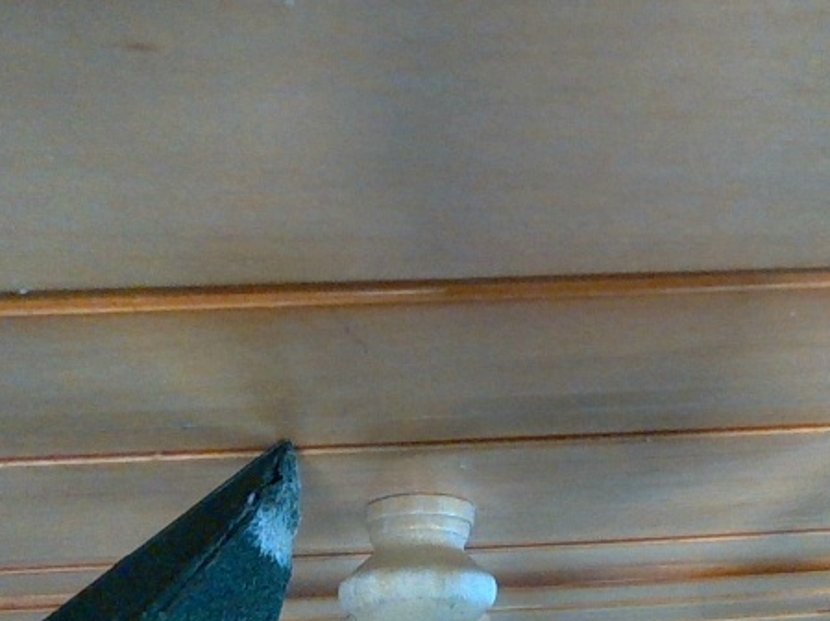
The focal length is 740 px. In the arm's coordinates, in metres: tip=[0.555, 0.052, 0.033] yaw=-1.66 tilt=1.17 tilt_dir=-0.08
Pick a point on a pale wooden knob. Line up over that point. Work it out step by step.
Pale wooden knob: at (416, 584)
Where the gripper would land: (578, 453)
Offset right in the image ~ -0.024 m
Offset up in the image ~ -0.010 m
Image right, in the arm's axes = (cos(yaw), sin(yaw)) = (cos(-1.66), sin(-1.66)) = (-0.089, -0.996)
Image up, in the arm's axes = (-sin(yaw), cos(yaw)) = (0.996, -0.089)
Move = offset right * image right + offset up * image up = -0.024 * (-0.089, -0.996) + (-0.010) * (0.996, -0.089) = (-0.008, 0.025) m
Goal = tip + move = (0.555, 0.052) + (-0.008, 0.025) = (0.547, 0.077) m
Length of the move = sqrt((-0.008)**2 + 0.025**2) = 0.026 m
Lined up to begin with (within 0.02 m)? 0.026 >= 0.02, so no
